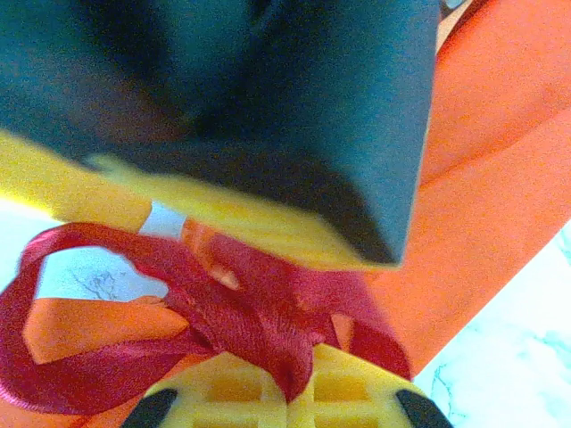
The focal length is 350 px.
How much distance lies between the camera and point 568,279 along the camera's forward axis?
22.6cm

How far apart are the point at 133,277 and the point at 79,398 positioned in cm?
7.0

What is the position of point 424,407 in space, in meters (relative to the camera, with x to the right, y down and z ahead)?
(0.024, 0.032, 0.059)

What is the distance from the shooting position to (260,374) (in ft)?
0.233

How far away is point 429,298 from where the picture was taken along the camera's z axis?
0.126m

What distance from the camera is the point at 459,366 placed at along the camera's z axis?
0.634 feet

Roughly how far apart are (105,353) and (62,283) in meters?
0.071

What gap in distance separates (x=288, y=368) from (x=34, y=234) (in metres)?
0.144

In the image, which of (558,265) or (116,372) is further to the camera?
(558,265)

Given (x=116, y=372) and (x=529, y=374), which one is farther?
(x=529, y=374)

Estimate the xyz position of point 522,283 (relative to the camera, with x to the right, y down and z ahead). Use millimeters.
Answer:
(147, 41, 216)

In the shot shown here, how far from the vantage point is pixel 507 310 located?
209 millimetres

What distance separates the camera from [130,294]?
0.527ft

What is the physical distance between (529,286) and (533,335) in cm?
2.9

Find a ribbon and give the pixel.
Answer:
(223, 312)

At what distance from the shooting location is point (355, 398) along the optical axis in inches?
2.81

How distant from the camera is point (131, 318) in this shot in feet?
0.362

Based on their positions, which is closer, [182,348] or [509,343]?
[182,348]
